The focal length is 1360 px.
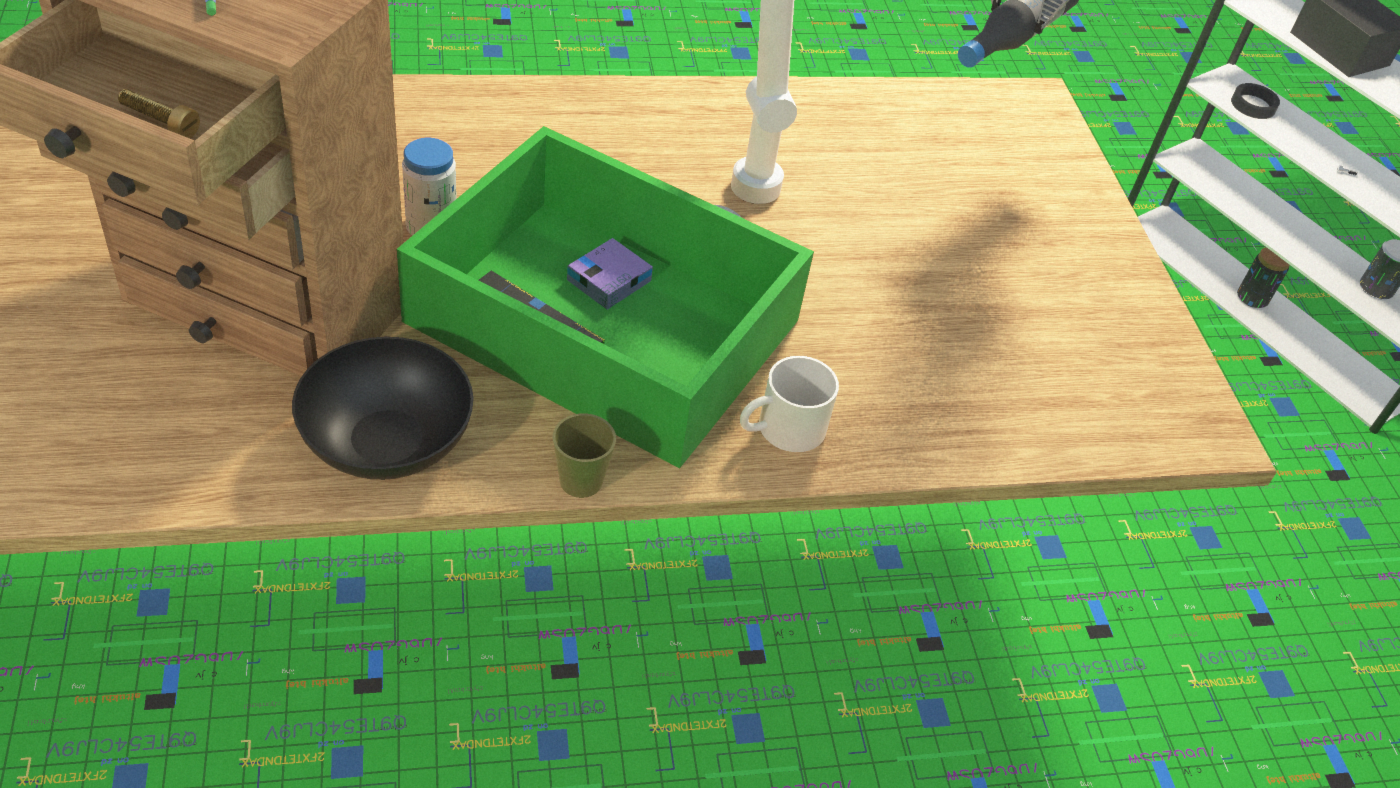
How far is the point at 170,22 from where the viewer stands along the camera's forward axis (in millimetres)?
1289

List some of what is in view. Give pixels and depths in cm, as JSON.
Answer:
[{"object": "cup", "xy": [583, 445], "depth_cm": 153.4}, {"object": "bottle", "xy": [1006, 29], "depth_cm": 178.1}]

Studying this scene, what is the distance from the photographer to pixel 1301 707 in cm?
242.7

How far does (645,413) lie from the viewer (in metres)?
1.54

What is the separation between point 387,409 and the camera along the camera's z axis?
61.98 inches

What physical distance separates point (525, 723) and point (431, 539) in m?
0.41

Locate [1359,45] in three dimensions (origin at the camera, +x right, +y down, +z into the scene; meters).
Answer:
(1.277, -0.675, 2.638)

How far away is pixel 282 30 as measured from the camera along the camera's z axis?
51.21 inches

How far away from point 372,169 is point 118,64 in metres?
0.27

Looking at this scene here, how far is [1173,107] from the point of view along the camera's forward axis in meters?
3.02

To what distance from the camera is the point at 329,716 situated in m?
2.21

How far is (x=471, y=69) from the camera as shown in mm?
3427

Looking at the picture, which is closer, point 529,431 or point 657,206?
point 529,431

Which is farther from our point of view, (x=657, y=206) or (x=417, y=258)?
(x=657, y=206)

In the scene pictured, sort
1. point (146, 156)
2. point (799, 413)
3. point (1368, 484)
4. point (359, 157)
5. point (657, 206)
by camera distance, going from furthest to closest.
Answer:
point (1368, 484) → point (657, 206) → point (799, 413) → point (359, 157) → point (146, 156)

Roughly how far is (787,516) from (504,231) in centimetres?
101.2

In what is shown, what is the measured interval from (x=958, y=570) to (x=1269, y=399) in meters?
0.91

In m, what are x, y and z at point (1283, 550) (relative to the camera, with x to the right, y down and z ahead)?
(1.142, 0.306, 2.667)
